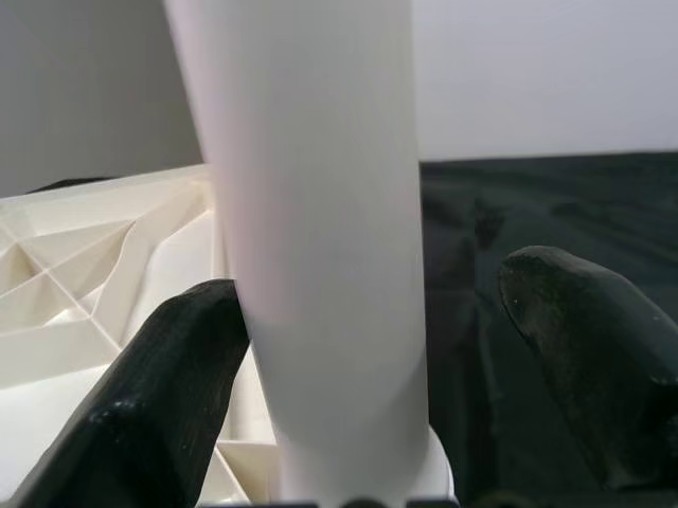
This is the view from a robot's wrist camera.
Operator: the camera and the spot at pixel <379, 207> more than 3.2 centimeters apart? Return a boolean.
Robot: true
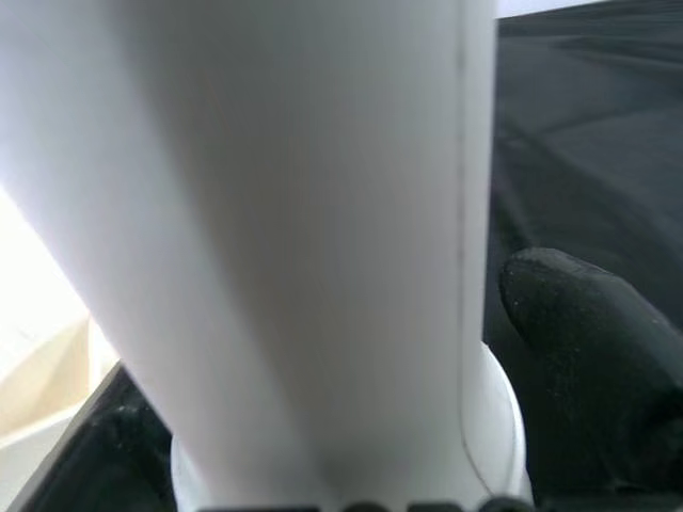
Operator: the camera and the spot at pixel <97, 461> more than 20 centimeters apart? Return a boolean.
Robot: false
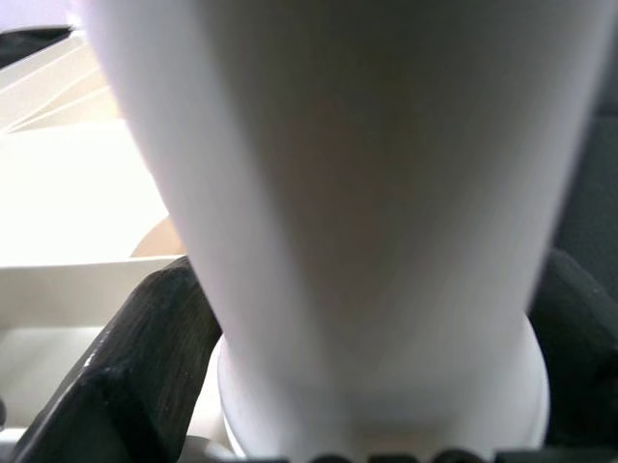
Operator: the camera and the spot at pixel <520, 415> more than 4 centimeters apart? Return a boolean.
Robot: true
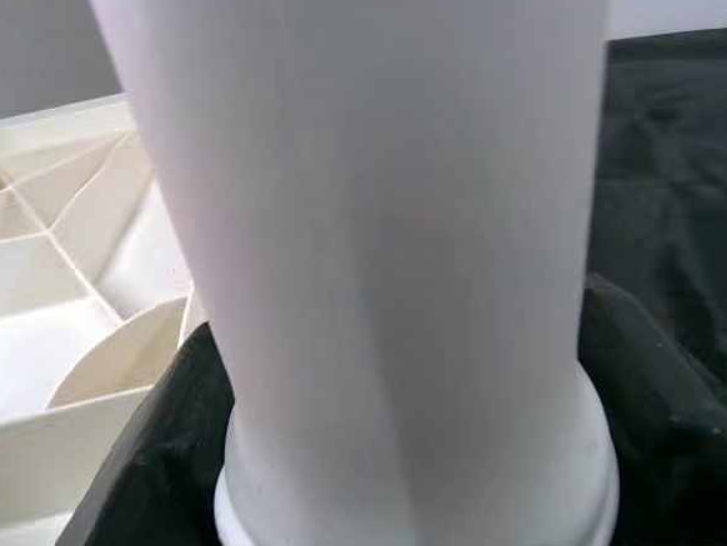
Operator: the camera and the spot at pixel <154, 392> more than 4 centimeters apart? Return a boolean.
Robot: true
